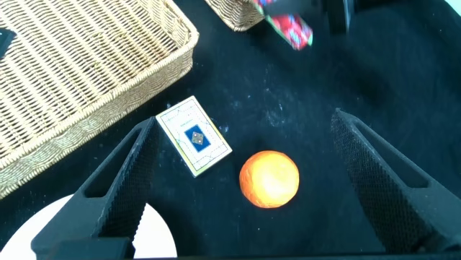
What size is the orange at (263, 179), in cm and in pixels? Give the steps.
Physical size ~ 7.0 cm
Edge pixels: (239, 179), (298, 179)
Apparent size = 298 - 239 = 59 px
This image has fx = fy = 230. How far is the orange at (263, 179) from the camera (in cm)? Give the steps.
Distance from the camera = focal length * physical size / apparent size = 230 * 7.0 / 59 = 27.3 cm
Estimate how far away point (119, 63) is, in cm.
32.6
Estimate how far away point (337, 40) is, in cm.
44.7
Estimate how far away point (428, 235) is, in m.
0.06
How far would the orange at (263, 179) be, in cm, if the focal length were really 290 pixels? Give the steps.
Distance from the camera = focal length * physical size / apparent size = 290 * 7.0 / 59 = 34.4 cm
